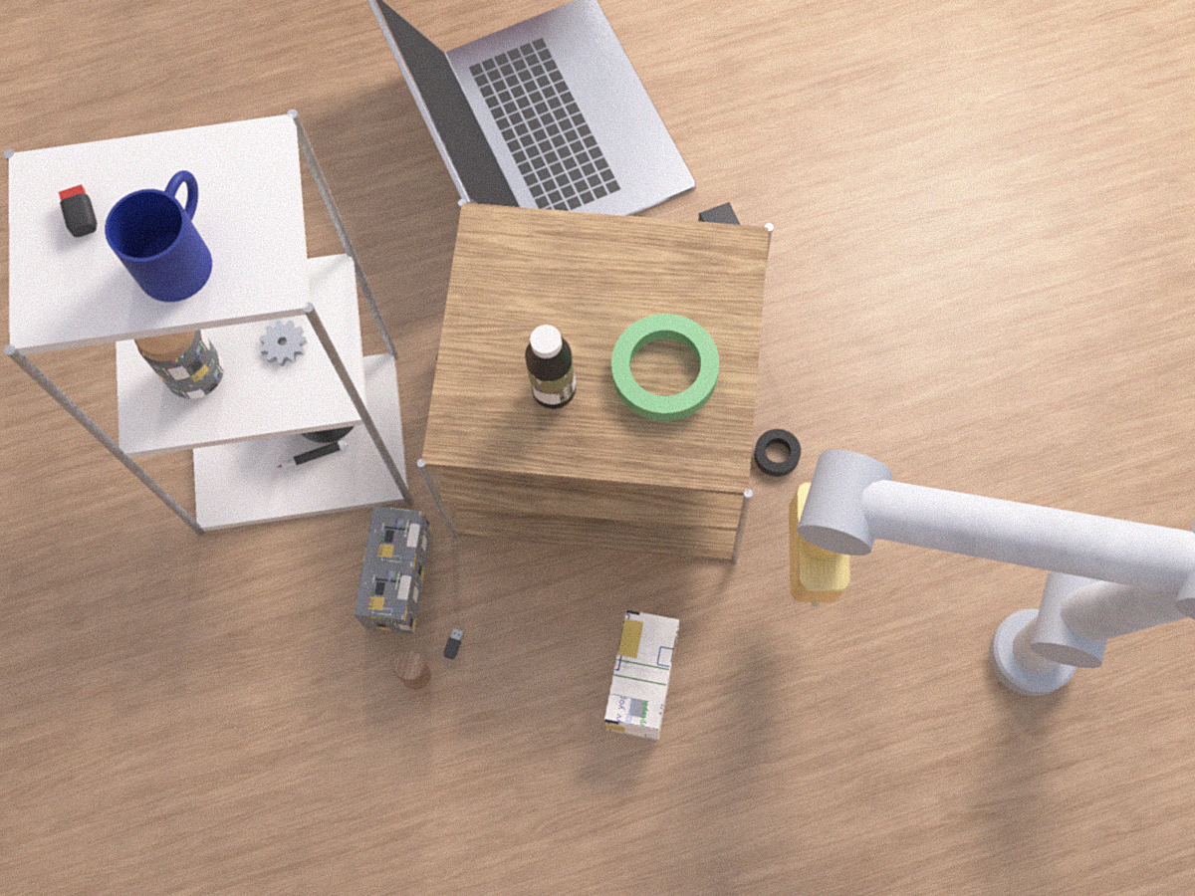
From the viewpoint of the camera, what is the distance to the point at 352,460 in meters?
1.815

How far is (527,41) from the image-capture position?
2.015 meters

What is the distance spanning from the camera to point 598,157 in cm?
194.9

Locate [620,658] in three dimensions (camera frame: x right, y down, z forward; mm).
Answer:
(27, 240, 1657)

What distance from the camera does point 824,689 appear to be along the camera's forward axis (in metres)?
1.714

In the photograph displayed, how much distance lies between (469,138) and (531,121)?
0.430ft

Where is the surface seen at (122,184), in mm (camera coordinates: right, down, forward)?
(-431, -239, 1319)

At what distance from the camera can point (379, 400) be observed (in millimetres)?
1841

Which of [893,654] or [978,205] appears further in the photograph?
[978,205]

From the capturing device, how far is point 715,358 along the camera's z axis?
5.041 feet

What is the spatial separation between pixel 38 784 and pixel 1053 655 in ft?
3.827

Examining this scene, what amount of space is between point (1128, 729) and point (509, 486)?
77.1 cm

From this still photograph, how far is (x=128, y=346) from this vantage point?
1.571 metres

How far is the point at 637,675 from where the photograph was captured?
1.650 m

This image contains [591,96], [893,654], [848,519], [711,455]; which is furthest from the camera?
[591,96]

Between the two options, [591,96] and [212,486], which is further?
[591,96]

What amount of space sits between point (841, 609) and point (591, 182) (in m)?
0.654

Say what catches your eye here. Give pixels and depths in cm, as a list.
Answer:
- cylinder (411,669): 167.5 cm
- jar (183,362): 146.3 cm
